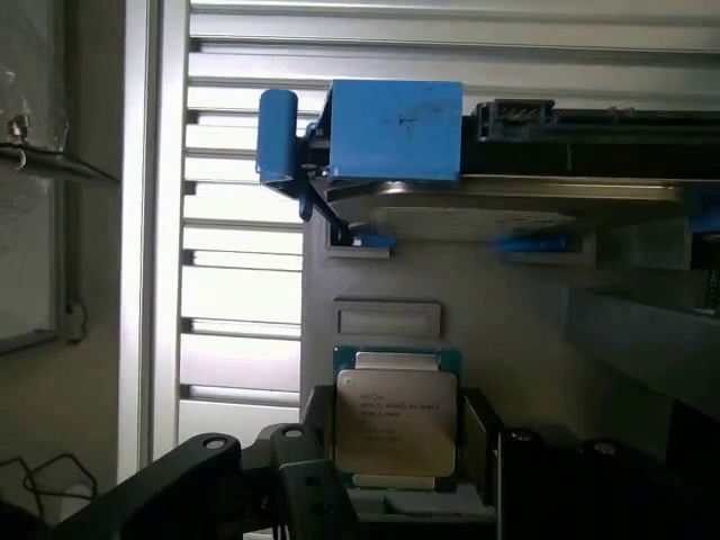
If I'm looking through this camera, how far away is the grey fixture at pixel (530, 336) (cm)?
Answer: Depth: 23.8 centimeters.
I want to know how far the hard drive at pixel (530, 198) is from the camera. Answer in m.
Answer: Around 0.096 meters.
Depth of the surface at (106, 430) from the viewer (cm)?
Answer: About 112.9 centimeters.
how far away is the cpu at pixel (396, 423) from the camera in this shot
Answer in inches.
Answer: Estimated at 5.5 inches.
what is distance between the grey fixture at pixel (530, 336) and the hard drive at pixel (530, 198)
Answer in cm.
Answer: About 16.0 centimeters apart.
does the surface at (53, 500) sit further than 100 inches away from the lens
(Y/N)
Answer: N.
